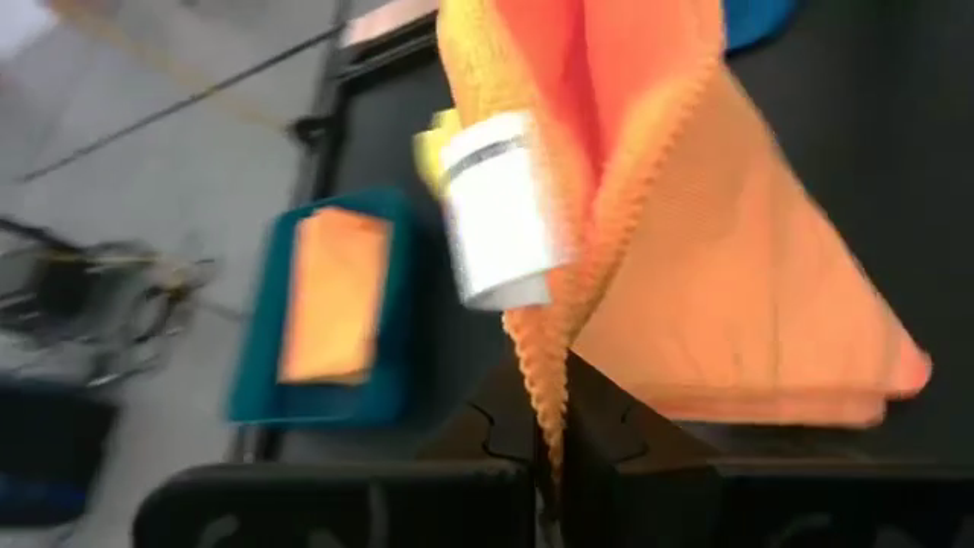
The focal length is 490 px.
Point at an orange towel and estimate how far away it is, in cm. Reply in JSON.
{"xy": [340, 259], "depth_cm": 53.4}
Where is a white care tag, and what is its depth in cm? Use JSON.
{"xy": [502, 227], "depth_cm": 8.3}
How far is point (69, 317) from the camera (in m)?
2.55
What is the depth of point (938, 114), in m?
0.37
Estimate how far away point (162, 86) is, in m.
3.42
